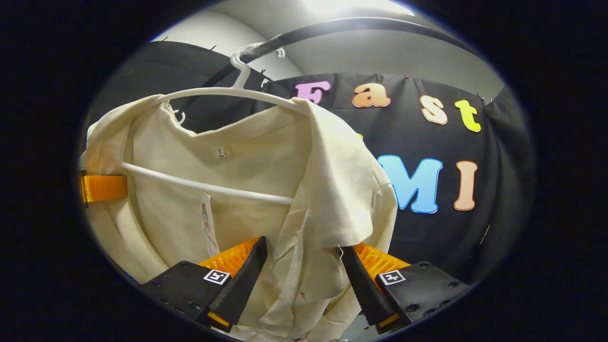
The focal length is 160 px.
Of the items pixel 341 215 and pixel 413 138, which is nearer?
pixel 341 215

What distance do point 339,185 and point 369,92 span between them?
3.112ft

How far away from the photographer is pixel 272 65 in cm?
180.4

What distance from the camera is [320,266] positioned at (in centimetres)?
10.5

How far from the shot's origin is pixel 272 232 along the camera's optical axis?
127 millimetres

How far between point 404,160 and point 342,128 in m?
0.672

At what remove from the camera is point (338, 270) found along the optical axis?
0.334 feet

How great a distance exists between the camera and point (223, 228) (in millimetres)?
129

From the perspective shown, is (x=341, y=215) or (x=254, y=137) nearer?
(x=341, y=215)

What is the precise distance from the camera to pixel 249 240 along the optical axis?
12.3 centimetres

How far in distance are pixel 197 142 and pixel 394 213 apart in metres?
0.215

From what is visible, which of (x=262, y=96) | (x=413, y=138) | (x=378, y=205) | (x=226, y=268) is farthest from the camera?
(x=413, y=138)

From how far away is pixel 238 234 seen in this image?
0.130m

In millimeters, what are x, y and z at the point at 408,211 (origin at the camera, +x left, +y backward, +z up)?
(-485, -581, -198)

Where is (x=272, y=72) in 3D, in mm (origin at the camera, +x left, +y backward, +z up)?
(516, -1861, 1837)

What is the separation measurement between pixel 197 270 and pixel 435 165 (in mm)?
863

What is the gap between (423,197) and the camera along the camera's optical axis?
55.5cm
